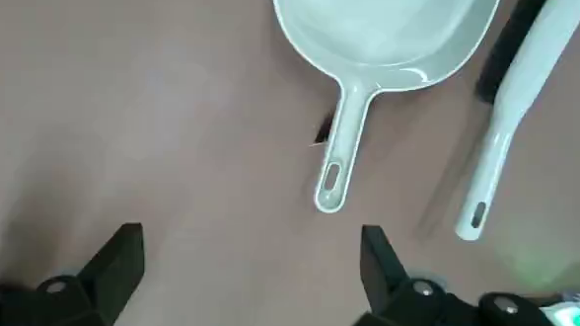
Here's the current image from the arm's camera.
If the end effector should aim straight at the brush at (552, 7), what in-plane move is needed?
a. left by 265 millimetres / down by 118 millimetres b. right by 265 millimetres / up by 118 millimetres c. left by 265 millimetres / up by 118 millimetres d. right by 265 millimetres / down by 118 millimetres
b.

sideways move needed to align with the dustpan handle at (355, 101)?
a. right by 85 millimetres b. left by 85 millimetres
a.

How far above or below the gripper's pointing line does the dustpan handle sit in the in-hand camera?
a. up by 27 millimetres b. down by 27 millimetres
a.

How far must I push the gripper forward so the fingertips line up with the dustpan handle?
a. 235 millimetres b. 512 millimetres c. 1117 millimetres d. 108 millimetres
a.

